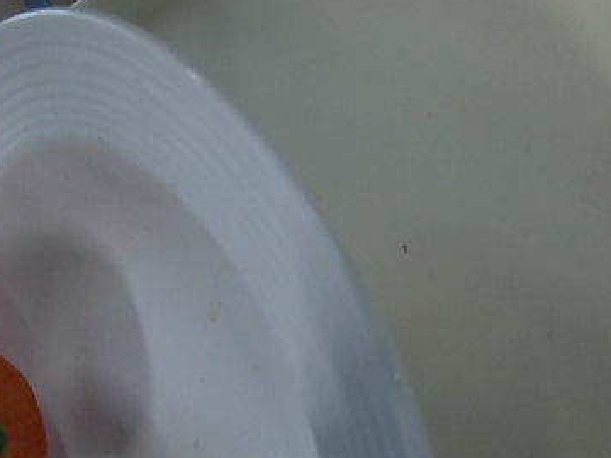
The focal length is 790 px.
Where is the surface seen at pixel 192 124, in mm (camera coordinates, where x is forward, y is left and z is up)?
(140, 20, 19)

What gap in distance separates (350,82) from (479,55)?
0.034 m

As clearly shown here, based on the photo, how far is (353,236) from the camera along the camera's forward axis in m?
0.202

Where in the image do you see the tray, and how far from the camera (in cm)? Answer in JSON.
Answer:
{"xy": [581, 133], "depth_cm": 16.8}

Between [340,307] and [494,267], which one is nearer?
[340,307]

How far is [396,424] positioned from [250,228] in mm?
41

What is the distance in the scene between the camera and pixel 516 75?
0.570 ft

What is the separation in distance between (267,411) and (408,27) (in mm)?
99

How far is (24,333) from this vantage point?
9.86 inches

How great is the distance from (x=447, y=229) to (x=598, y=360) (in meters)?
0.044

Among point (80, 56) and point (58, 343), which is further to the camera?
point (58, 343)

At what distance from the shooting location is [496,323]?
18.3 cm

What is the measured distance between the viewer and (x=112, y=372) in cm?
23.7

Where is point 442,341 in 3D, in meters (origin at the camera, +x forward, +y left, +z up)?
(0.192, -0.033, -0.027)

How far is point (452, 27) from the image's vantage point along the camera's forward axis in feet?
0.592

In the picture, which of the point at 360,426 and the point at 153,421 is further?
the point at 153,421

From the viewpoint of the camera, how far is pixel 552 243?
174 mm

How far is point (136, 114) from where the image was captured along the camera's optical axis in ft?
0.502
